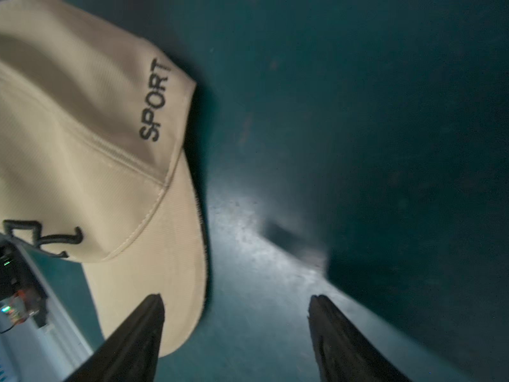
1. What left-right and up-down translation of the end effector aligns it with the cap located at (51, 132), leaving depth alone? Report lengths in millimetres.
105 mm to the left and 60 mm up
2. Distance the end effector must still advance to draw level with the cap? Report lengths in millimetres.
58 mm
